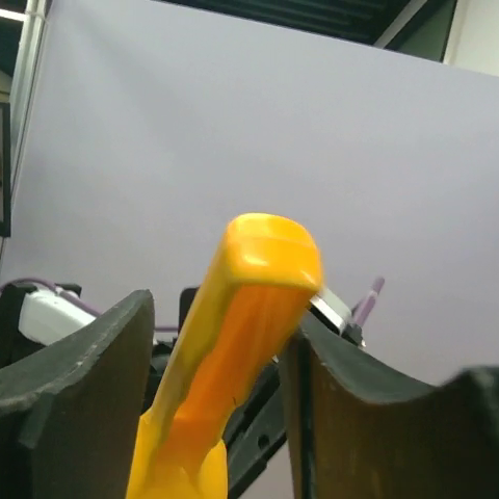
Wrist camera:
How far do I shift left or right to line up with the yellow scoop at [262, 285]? right 1.3 cm
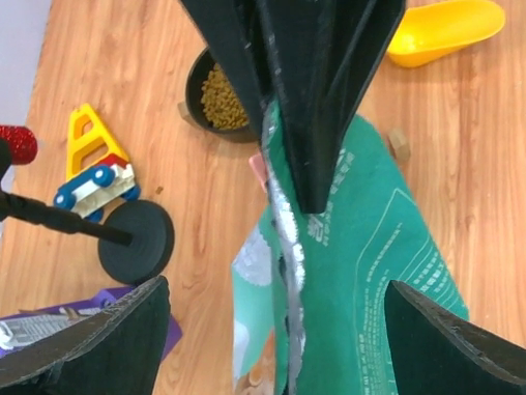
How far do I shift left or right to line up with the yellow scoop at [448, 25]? right 16.7 cm
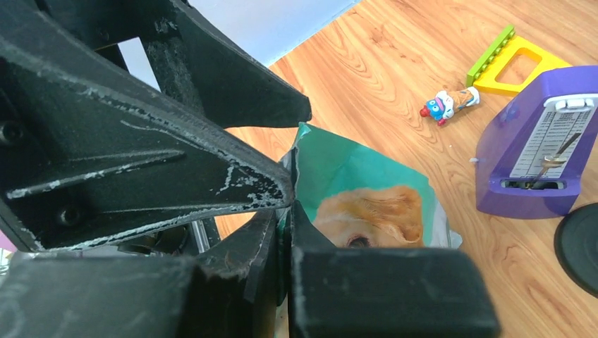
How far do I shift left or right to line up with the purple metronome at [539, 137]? right 21.9 cm
